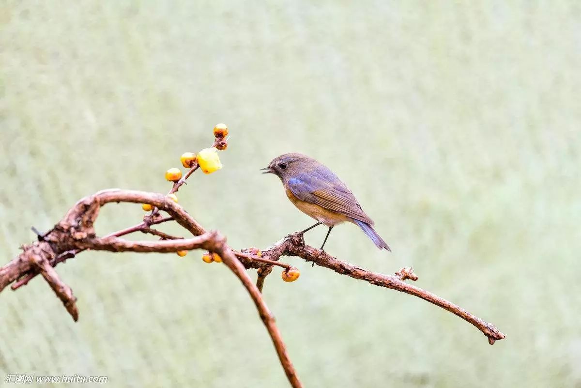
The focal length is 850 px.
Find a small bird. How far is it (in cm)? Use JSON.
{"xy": [321, 194], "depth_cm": 82.9}
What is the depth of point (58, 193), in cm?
90.3
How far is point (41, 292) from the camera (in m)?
0.881
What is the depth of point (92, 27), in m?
0.939
